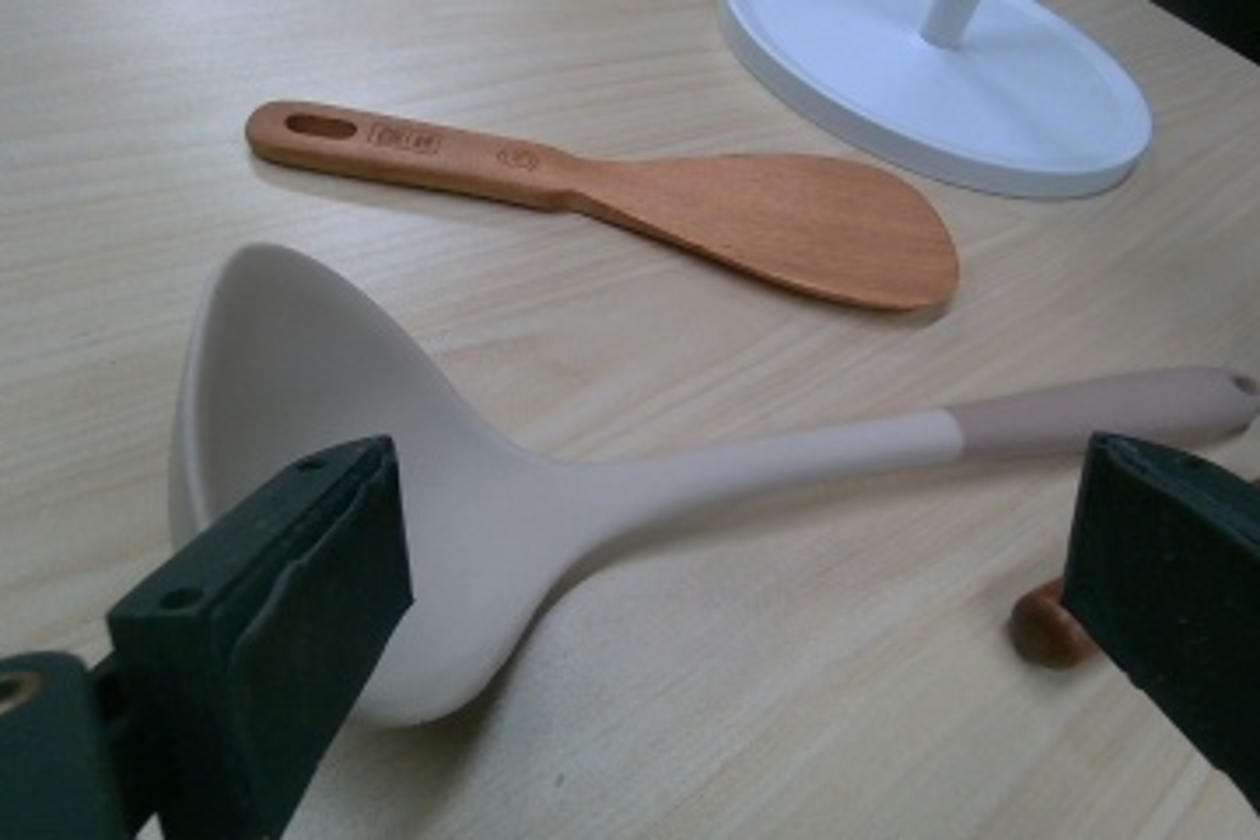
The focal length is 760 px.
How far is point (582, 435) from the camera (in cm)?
18.5
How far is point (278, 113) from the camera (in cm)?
22.1
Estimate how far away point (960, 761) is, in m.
0.16
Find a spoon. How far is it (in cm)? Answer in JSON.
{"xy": [309, 376], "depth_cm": 13.8}
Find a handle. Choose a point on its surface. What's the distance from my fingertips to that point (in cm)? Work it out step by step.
Where the fingertips would meet: at (731, 463), depth ≈ 11.2 cm
Handle: at (323, 138), depth ≈ 22.6 cm
Ahead = object depth - fingertip depth = 22.6 - 11.2 = 11.4 cm
Right of the fingertips ≈ -11.1 cm
Down from the fingertips ≈ -9.1 cm
Straight-line distance = sqrt(ahead^2 + right^2 + down^2) = sqrt(11.4^2 + (-11.1)^2 + (-9.1)^2) = 18.3 cm
